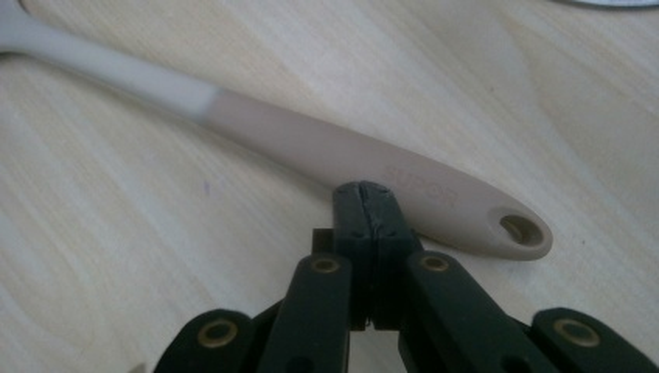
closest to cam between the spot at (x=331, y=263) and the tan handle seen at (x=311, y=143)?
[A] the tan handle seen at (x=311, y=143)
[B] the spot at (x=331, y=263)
B
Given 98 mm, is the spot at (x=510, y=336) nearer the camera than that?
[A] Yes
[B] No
A
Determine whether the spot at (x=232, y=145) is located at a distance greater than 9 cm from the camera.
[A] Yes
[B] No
A
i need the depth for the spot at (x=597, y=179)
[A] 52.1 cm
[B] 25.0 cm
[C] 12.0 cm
C
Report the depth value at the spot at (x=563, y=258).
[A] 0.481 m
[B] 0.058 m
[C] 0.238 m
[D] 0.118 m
D
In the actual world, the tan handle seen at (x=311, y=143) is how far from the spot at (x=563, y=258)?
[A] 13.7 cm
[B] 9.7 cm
B
